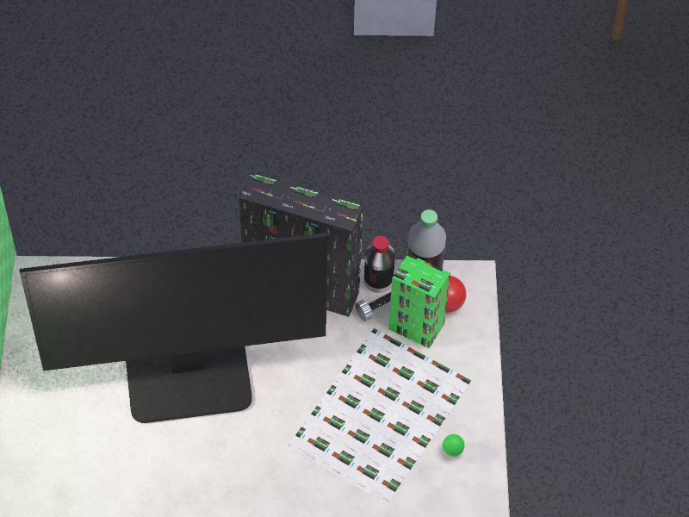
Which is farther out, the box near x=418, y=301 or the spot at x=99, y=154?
spot at x=99, y=154
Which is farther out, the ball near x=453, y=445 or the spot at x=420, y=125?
spot at x=420, y=125
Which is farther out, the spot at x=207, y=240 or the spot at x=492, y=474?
spot at x=207, y=240
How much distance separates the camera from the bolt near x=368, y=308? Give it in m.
3.31
